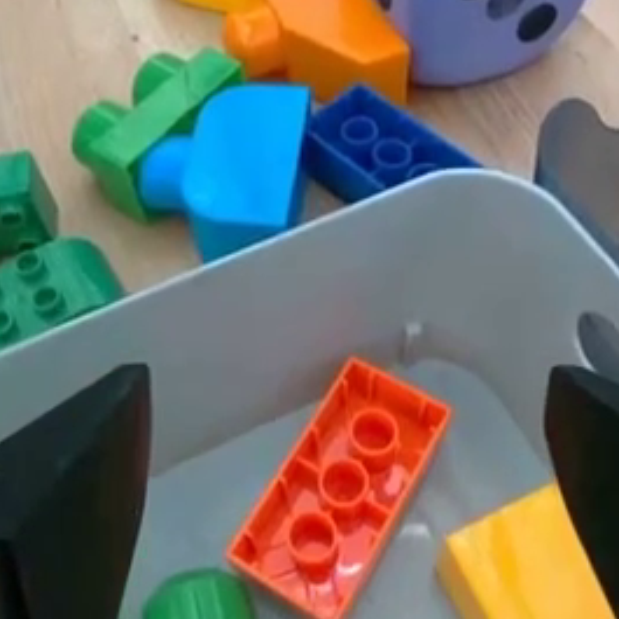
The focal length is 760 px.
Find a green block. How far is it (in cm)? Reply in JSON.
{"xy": [120, 131], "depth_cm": 26.2}
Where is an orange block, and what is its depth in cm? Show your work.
Pixel: (316, 38)
Edge pixels: (225, 28), (397, 33)
Size in pixels = √((397 − 225)² + (33 − 28)²) = 172 px
Actual size ≈ 6.8 cm
Distance from the camera = focal length × actual size / size in pixels = 760 × 6.8 / 172 = 30.0 cm
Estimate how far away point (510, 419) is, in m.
0.23
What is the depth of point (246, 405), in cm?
21.6
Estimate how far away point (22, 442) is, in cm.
7.9
